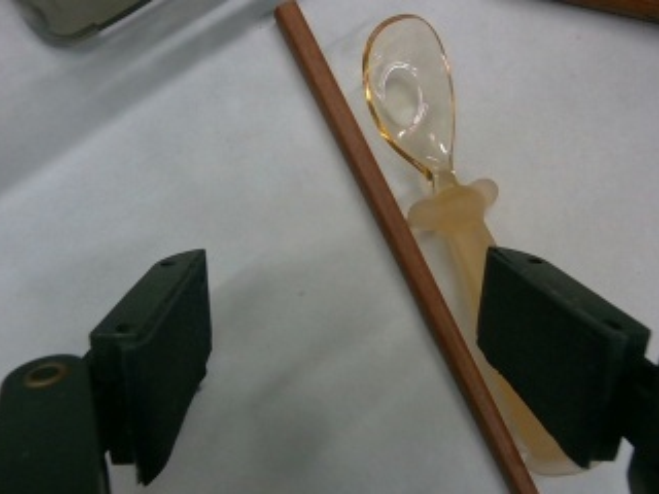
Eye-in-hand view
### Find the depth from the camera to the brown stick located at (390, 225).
5.2 in

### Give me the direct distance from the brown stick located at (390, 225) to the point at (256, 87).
2.3 in

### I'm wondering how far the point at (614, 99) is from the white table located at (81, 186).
6.8 in

